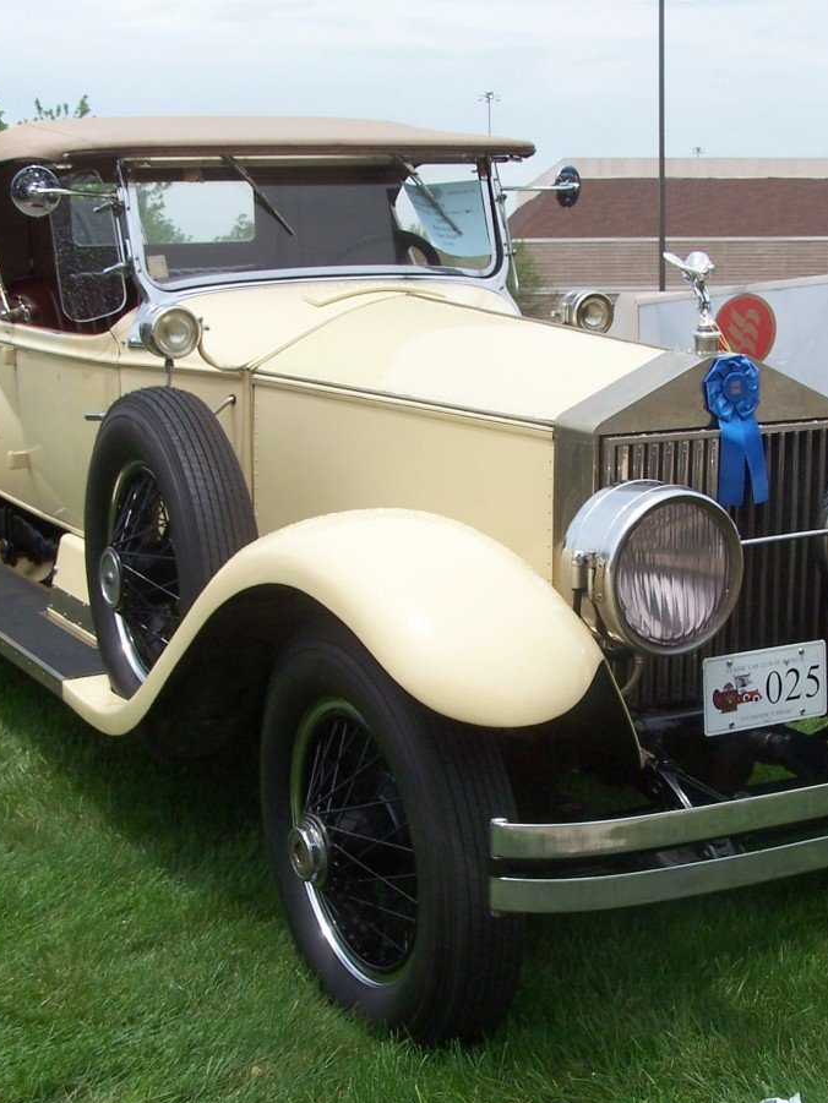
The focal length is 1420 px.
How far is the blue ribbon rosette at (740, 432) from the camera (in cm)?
278.3
